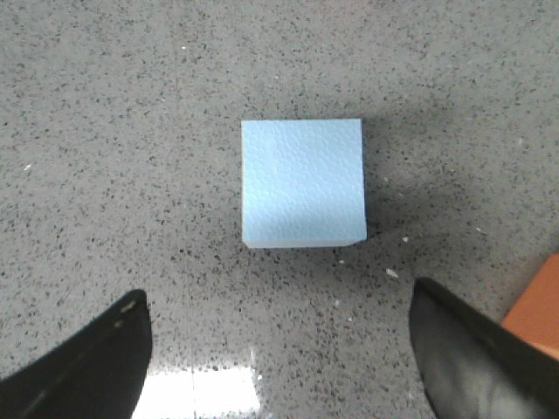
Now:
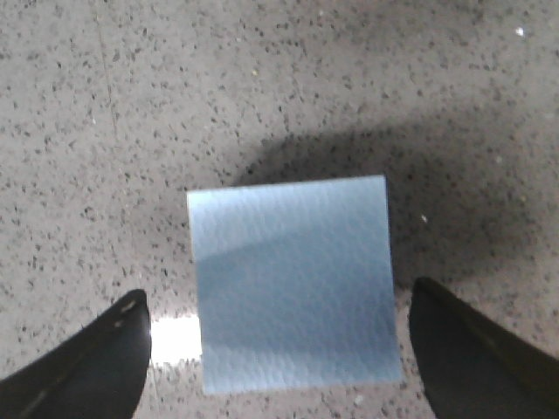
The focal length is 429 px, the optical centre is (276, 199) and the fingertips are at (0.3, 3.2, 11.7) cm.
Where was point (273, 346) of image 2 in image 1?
[288, 214]
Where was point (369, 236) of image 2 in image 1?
[349, 153]
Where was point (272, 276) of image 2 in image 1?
[290, 173]
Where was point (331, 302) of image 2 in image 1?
[325, 190]
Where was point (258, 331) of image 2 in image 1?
[279, 205]
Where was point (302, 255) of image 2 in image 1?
[309, 162]
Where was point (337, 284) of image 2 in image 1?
[329, 180]
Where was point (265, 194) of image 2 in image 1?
[289, 124]
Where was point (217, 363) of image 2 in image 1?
[253, 223]
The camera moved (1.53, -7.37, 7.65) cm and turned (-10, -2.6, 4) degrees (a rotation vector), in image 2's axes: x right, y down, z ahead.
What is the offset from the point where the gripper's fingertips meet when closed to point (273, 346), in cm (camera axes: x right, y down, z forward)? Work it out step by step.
Same point in image 1: (288, 214)
Lens distortion: small
With the camera's turn undone = (288, 214) rotated by (10, 2.6, -4) degrees = (306, 137)
Disparity in y = 137 − 346 = -209 px
Pixels from centre = 137 − 199 = -62 px
Depth = (focal length × move down − pixels from centre × move ahead) / disparity = (429 × (-7.37) − (-62) × 7.65) / (-209) = (-3161.73 − (-474.3)) / (-209) = -2687.43 / (-209) = 12.9 cm
Right of the camera = (x − centre x) × depth / focal length = (273 − 276) × 12.9 / 429 = -0.1 cm
Down from the camera = (y − centre y) × depth / focal length = (346 − 199) × 12.9 / 429 = 4.4 cm
Offset = (right, down, depth) − fingertips = (-0.1, 4.4, 12.9) − (0.3, 3.2, 11.7) = (-0.4, 1.2, 1.2) cm
If I closed now, would that point be between the fingertips? maybe
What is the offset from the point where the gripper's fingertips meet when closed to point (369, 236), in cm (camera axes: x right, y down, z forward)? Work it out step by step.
Same point in image 1: (349, 153)
Lens distortion: small
With the camera's turn undone = (349, 153) rotated by (10, 2.6, -4) degrees = (366, 68)
Disparity in y = 68 − 236 = -168 px
Pixels from centre = 68 − 199 = -131 px
Depth = (focal length × move down − pixels from centre × move ahead) / disparity = (429 × (-7.37) − (-131) × 7.65) / (-168) = (-3161.73 − (-1002.15)) / (-168) = -2159.58 / (-168) = 12.9 cm
Right of the camera = (x − centre x) × depth / focal length = (369 − 276) × 12.9 / 429 = 2.8 cm
Down from the camera = (y − centre y) × depth / focal length = (236 − 199) × 12.9 / 429 = 1.1 cm
Offset = (right, down, depth) − fingertips = (2.8, 1.1, 12.9) − (0.3, 3.2, 11.7) = (2.5, -2.1, 1.2) cm
If I closed now, would that point be between the fingertips? no
